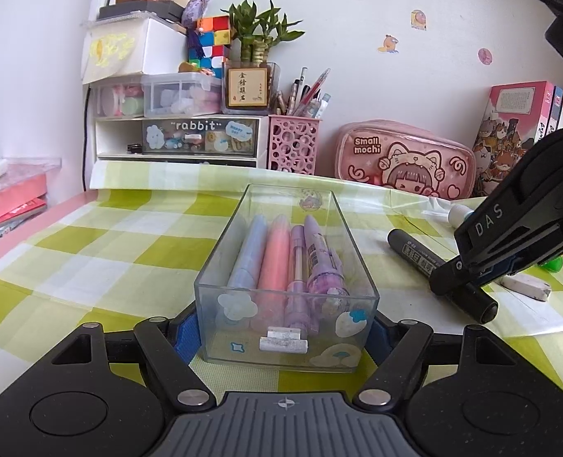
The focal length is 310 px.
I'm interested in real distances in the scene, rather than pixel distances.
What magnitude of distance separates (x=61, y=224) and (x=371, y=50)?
503mm

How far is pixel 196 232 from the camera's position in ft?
0.878

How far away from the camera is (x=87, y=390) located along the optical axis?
0.180ft

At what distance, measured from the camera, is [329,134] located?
0.484 metres

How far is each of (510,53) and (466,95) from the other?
151mm

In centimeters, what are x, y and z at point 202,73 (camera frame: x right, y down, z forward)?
(-10.1, -19.7, 34.6)

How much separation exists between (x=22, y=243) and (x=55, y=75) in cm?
43.9

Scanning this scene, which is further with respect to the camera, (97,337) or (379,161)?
(379,161)

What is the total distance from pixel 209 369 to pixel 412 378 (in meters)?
0.089

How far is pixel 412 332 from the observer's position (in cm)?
8.6

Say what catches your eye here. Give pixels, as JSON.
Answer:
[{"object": "blue highlighter", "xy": [248, 251]}, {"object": "clear plastic box", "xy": [328, 353]}]

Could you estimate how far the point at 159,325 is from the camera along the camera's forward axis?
9.4 cm

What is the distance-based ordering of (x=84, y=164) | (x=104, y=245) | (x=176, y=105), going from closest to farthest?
(x=104, y=245)
(x=176, y=105)
(x=84, y=164)

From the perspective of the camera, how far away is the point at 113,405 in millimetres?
52

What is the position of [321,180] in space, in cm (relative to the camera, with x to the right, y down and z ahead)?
(4.7, -5.6, 35.5)

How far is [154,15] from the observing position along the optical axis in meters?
0.266

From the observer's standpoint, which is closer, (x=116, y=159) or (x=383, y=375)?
(x=383, y=375)

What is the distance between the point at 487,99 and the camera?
430 millimetres
